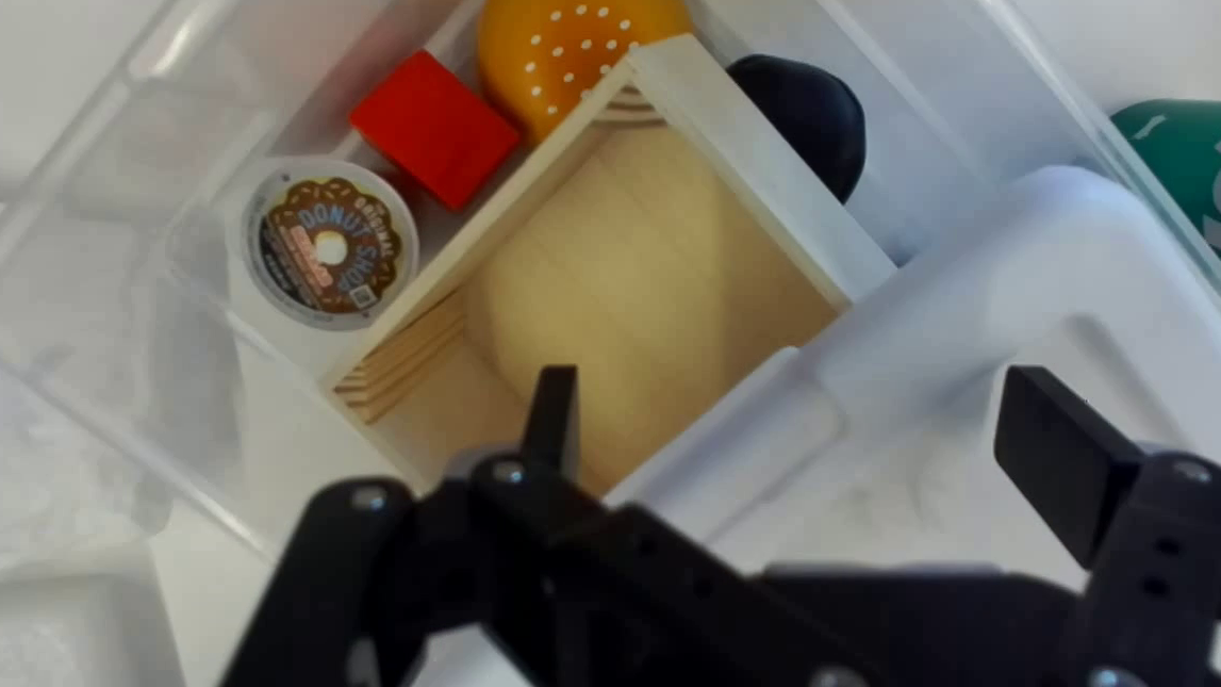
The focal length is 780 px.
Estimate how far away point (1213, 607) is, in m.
0.08
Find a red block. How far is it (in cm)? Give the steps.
Position in the image: (427, 124)
Edges: (382, 83), (489, 176)
Apparent size = sqrt((489 - 382)**2 + (176 - 83)**2) = 142 px
Actual size ~ 3.9 cm
Distance from the camera = focal length * actual size / apparent size = 780 * 3.9 / 142 = 21.4 cm
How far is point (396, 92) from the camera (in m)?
0.22
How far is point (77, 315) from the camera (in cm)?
17.9
